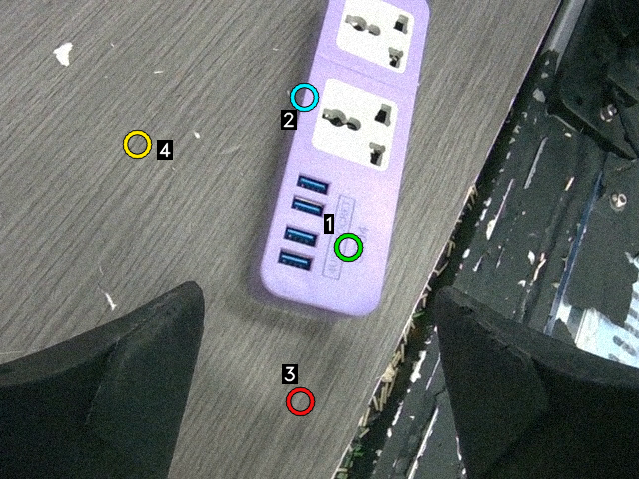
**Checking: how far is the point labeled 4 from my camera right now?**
I'd estimate 182 millimetres.

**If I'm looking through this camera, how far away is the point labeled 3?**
Looks like 180 millimetres.

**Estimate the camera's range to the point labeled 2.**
Looks like 177 millimetres.

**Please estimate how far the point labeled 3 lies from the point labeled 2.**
Roughly 126 millimetres.

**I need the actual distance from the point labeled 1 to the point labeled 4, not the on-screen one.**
Looks like 99 millimetres.

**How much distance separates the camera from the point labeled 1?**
The point labeled 1 sits about 168 millimetres away.

